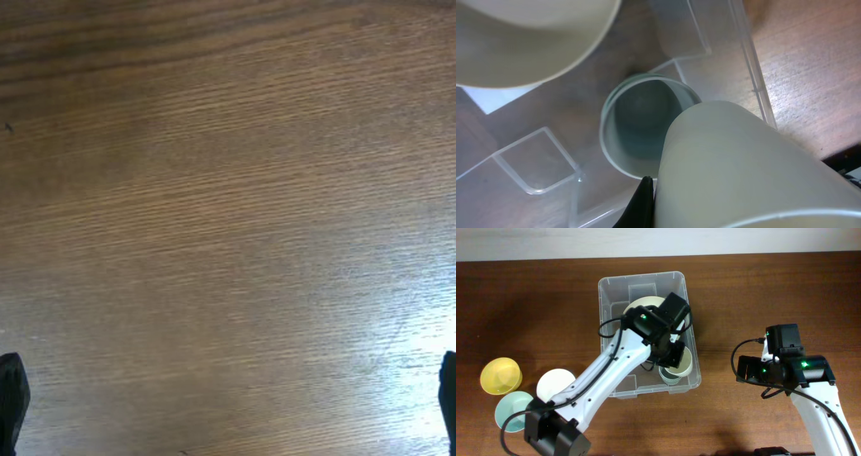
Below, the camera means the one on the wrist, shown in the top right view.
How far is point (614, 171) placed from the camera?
0.911 ft

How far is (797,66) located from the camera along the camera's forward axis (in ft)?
0.919

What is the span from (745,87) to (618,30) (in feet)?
0.579

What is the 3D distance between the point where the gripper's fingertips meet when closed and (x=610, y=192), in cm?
21.6

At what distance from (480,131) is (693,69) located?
0.258 metres

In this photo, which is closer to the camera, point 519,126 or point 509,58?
point 509,58

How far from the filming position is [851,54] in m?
0.290

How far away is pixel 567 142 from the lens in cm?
25.3

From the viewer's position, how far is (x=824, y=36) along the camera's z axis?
274 millimetres

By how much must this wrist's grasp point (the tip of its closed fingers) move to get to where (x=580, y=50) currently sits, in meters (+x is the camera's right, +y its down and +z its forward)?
(-0.063, -0.086, 0.070)

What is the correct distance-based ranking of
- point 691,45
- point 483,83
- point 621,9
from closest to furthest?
1. point 483,83
2. point 621,9
3. point 691,45

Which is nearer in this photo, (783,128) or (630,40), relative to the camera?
(630,40)

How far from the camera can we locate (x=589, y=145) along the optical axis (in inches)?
10.22

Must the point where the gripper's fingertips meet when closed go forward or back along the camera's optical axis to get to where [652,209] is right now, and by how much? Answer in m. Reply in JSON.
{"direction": "back", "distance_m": 0.023}

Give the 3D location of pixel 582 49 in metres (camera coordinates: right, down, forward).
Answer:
(-0.061, -0.053, 0.165)

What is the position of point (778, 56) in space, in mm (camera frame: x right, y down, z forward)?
(158, -77, 270)

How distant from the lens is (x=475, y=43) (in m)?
0.172

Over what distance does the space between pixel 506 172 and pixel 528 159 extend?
1.27 inches

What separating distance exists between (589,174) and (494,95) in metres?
0.143

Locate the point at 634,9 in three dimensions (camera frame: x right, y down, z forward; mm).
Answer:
(-26, -113, 221)

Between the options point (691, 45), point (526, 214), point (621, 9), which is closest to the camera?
point (621, 9)

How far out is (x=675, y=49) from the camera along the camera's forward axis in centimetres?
24.2

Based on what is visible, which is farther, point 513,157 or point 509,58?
point 513,157

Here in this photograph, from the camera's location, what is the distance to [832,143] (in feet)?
1.100

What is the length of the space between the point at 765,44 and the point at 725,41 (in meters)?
0.056

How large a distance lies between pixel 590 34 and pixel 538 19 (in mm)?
67

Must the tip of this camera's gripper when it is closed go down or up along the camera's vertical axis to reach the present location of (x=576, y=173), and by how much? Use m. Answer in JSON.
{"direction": "down", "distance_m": 0.044}
